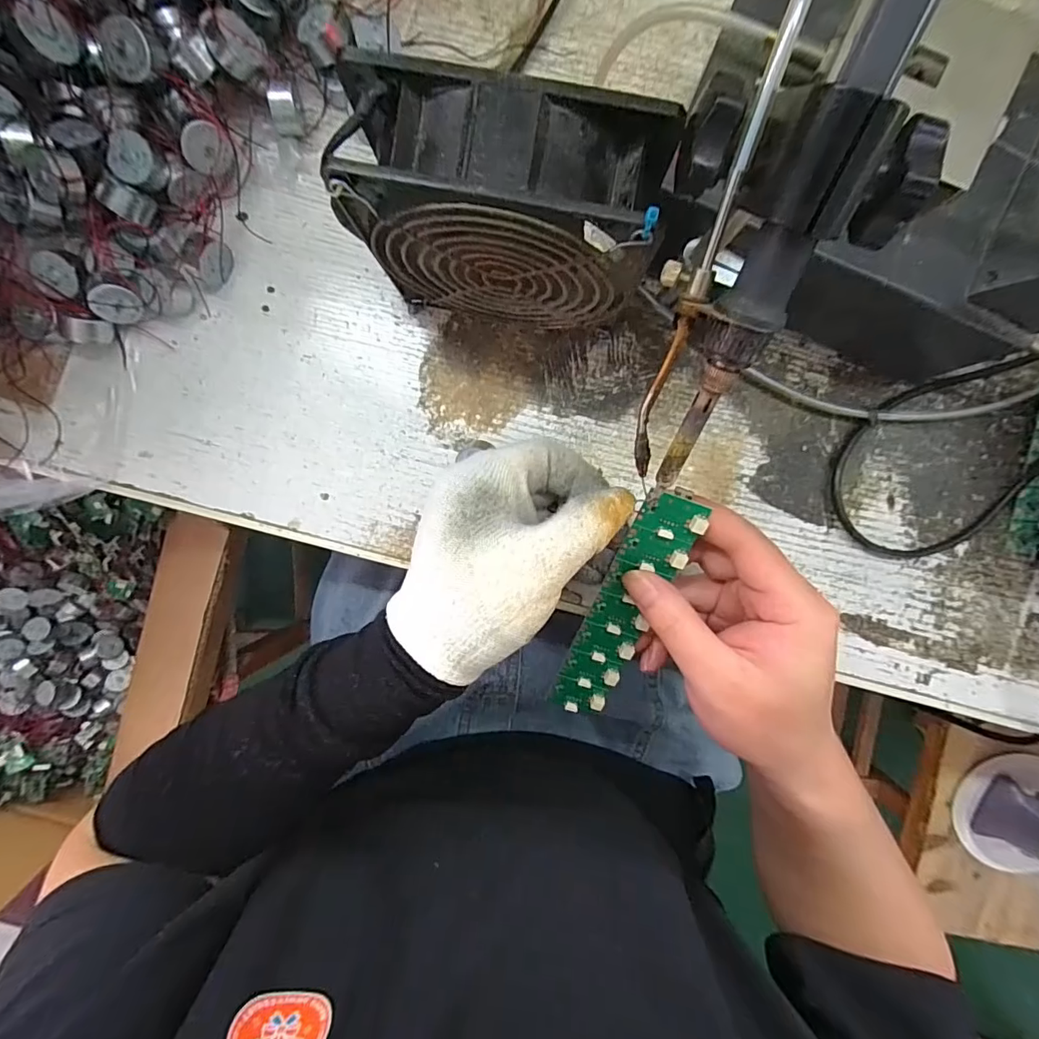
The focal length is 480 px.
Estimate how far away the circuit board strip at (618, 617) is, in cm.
24.6
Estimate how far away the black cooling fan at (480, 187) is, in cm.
22.0
